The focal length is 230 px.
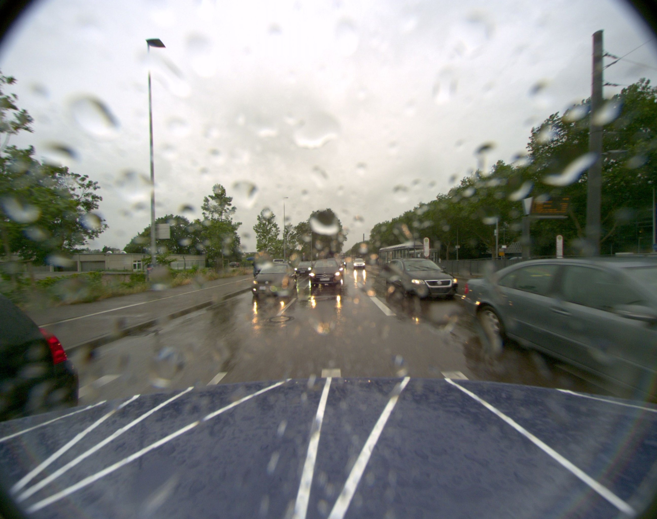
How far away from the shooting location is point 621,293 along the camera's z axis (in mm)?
2256

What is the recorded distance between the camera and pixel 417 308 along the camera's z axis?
7.58 m

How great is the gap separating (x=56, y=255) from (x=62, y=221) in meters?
28.1

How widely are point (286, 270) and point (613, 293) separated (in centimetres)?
1083

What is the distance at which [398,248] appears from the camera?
30.0 metres

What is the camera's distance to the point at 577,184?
1103 inches

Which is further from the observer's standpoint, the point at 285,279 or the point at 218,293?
the point at 218,293

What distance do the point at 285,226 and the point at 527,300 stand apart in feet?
126

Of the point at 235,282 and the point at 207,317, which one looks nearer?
the point at 207,317

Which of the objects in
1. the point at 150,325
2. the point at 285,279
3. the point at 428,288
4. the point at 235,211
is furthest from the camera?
the point at 235,211

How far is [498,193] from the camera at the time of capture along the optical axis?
128 feet

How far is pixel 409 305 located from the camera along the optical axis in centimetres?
792

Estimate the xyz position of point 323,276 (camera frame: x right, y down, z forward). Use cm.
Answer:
(-36, 79, 1266)

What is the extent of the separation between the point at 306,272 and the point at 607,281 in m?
21.2

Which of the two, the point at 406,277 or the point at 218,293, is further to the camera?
the point at 218,293

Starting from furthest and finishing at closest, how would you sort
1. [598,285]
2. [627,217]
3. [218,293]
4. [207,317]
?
[627,217] > [218,293] > [207,317] > [598,285]

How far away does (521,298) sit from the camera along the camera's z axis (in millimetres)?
3532

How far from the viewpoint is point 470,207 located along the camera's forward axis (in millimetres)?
46061

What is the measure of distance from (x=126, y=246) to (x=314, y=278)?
301ft

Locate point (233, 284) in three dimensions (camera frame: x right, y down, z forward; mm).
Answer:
(-6231, 1438, 14899)

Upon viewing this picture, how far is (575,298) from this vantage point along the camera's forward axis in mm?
2643

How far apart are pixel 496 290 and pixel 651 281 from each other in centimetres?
166

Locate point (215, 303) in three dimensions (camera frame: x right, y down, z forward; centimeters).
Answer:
(-442, 160, 892)
